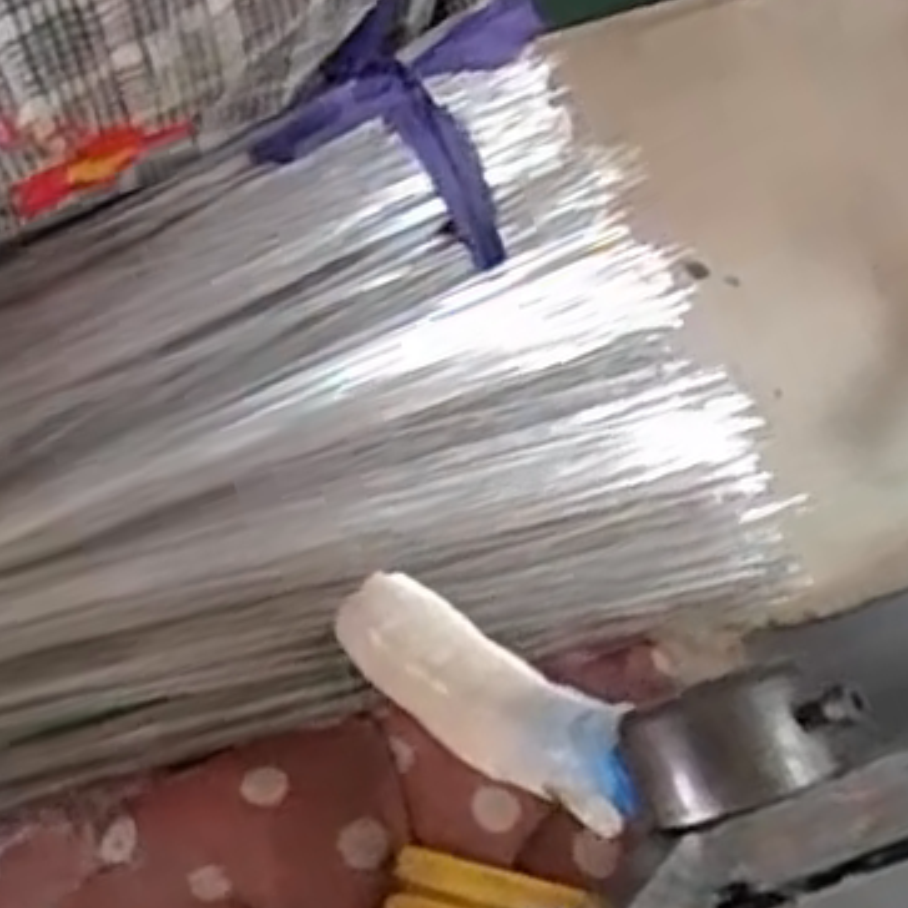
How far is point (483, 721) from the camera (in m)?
0.354
